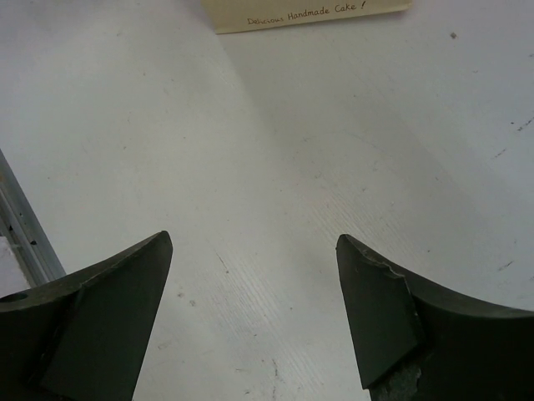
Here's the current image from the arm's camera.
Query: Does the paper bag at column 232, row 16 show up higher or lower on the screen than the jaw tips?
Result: higher
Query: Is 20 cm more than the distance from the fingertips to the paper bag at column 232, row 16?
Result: nope
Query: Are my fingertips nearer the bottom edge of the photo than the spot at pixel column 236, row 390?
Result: nope
